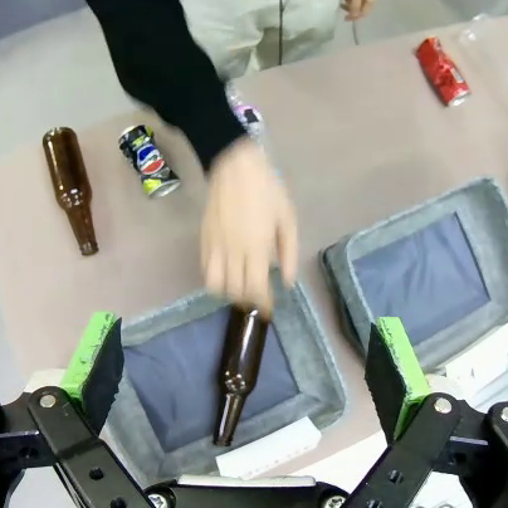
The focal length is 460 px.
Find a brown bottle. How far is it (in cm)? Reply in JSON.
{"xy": [69, 187], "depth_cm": 62.5}
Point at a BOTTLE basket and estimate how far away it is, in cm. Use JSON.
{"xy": [321, 382], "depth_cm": 57.5}
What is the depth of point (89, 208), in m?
0.638
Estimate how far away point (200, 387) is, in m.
0.594
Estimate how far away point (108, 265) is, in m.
0.643
